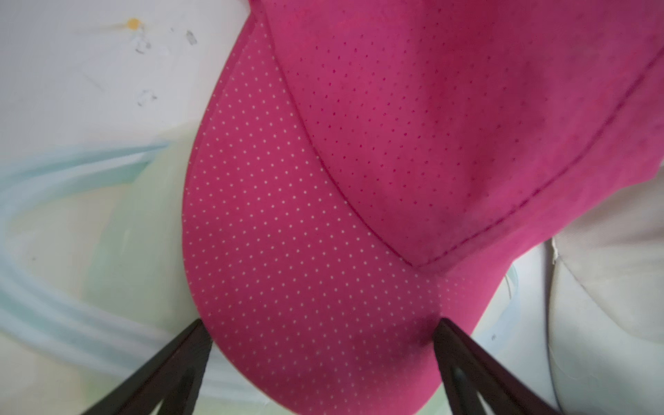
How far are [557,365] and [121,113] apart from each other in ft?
0.972

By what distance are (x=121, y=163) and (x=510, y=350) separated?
0.802ft

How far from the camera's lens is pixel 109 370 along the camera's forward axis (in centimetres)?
8.7

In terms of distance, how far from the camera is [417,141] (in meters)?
0.087

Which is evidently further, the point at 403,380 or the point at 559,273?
the point at 559,273

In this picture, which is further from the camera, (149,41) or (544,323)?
(544,323)

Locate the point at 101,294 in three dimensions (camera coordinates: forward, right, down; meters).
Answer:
(0.088, -0.084, 0.033)

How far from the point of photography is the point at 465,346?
77mm

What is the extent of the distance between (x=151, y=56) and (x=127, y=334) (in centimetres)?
10.5

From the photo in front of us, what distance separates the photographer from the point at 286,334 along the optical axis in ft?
0.286

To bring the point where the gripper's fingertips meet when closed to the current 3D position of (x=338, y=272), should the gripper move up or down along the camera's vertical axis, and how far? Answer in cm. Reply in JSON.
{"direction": "up", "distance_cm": 2.5}

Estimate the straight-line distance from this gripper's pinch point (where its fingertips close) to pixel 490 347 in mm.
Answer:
130

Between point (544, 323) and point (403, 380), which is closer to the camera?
point (403, 380)

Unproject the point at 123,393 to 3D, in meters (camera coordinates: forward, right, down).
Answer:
(0.061, -0.053, 0.047)

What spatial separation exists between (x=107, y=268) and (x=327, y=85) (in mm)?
106

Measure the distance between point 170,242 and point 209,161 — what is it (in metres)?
0.037

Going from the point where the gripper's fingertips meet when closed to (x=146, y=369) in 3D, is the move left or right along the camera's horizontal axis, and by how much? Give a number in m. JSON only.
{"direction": "left", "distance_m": 0.053}

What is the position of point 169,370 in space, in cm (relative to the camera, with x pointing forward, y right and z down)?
(7.2, -4.8, 4.9)

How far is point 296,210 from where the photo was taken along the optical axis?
0.295 feet

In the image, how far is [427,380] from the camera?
0.096m

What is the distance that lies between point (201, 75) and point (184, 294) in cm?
8.9

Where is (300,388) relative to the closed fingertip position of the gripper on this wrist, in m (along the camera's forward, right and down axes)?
(-0.009, -0.009, 0.014)

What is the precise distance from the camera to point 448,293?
0.094m

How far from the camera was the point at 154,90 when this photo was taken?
9.7 cm

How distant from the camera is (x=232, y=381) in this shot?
0.329 feet
